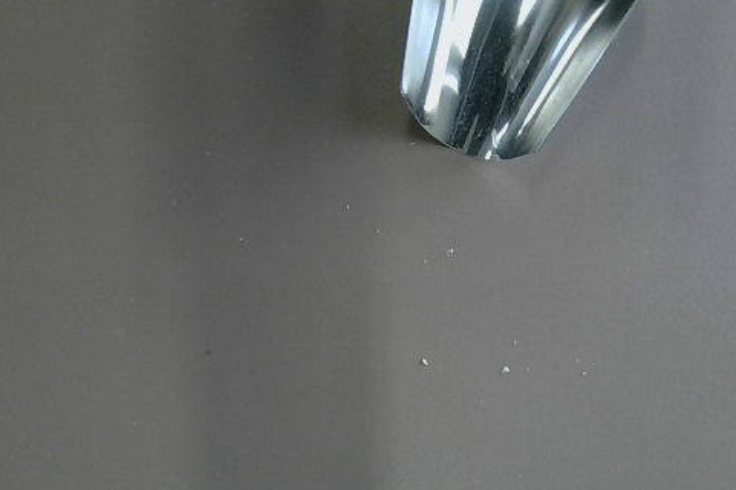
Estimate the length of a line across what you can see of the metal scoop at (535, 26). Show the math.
Physical size ≈ 8.9 cm
Opposite edges: (410, 6), (612, 39)
Size in pixels = √((612 − 410)² + (39 − 6)²) = 205 px
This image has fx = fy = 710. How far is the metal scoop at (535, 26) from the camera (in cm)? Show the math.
Distance from the camera = focal length × physical size ÷ size in pixels = 710 × 8.9 ÷ 205 = 30.8 cm
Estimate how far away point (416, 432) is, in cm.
34.6
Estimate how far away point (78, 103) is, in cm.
33.8
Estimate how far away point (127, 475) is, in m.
0.351
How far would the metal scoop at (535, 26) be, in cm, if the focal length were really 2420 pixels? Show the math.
Distance from the camera = focal length × physical size ÷ size in pixels = 2420 × 8.9 ÷ 205 = 105.1 cm
